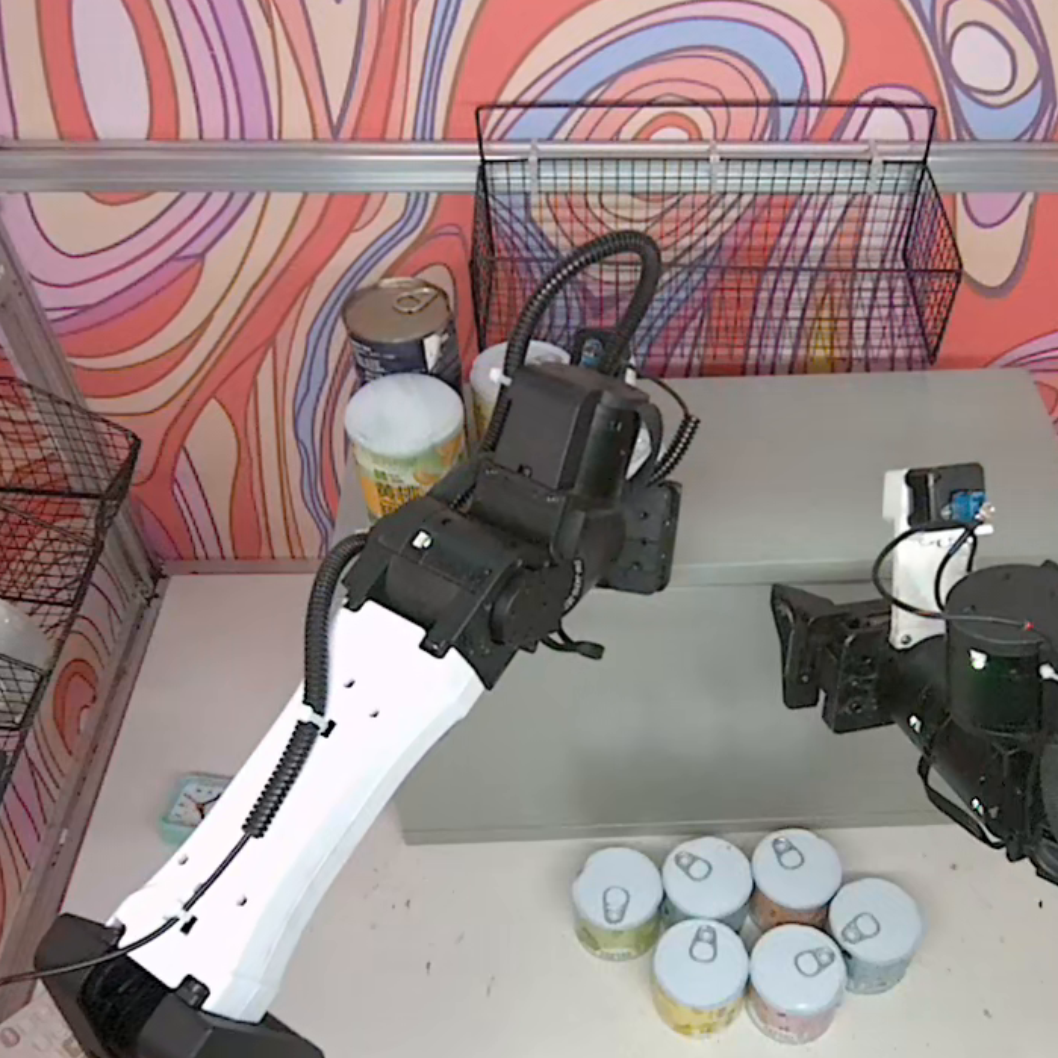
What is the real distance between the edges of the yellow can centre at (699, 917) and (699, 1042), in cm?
9.7
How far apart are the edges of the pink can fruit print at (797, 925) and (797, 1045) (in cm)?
9.1
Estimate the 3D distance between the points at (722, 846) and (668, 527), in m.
0.361
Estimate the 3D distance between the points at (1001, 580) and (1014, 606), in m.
0.020
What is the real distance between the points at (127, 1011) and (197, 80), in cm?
74.5
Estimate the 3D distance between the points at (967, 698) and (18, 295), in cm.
91.0
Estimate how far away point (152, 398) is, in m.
1.109
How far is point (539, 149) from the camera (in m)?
0.912
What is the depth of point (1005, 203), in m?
0.984
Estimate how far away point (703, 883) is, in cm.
92.3
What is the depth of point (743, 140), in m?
0.935
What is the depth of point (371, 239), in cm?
99.3
